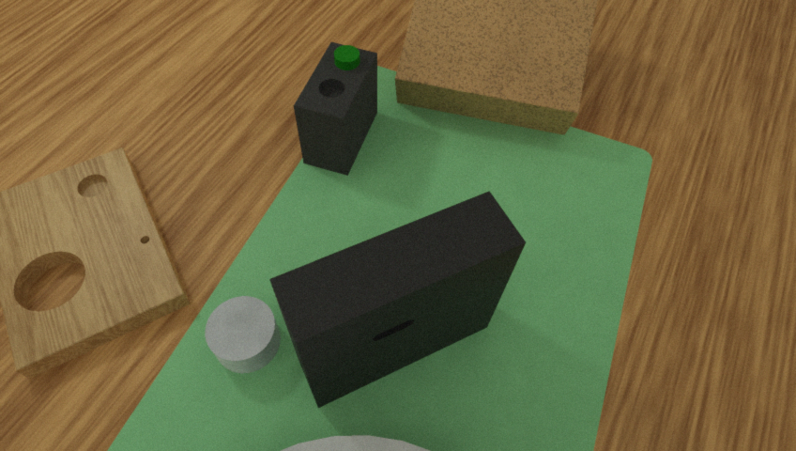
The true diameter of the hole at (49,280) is 37 mm.
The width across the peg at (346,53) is 16 mm.
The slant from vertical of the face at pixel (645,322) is 90 deg.
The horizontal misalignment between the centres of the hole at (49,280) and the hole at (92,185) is 66 mm.
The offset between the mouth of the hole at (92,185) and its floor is 5 mm.
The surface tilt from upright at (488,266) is 0 deg.
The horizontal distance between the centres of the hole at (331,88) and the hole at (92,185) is 155 mm.
